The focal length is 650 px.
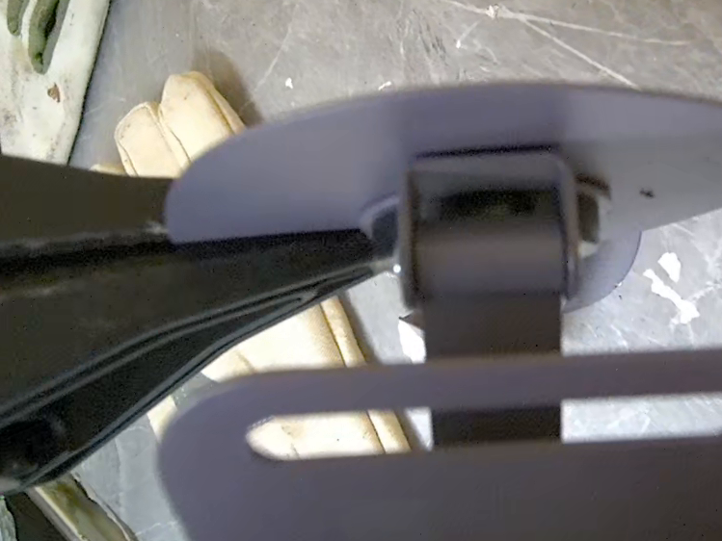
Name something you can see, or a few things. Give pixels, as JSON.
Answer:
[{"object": "phone stand", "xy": [491, 535]}]

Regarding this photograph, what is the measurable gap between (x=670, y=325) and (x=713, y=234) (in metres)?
0.036

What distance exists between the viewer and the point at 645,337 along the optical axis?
0.762ft

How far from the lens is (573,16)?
9.36 inches

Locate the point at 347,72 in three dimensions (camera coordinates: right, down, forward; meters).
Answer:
(-0.004, -0.085, 0.299)

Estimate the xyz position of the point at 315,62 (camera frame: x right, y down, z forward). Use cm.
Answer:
(-1.9, -9.2, 30.9)

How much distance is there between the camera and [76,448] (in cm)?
12.2

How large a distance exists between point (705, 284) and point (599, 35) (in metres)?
0.097

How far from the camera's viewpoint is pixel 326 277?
110 millimetres

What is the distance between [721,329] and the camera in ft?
0.712

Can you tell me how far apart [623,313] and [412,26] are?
0.475 ft

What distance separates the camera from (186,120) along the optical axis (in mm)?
332

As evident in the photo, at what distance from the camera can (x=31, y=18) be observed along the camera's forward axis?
40.1 centimetres

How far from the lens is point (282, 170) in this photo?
0.082 m
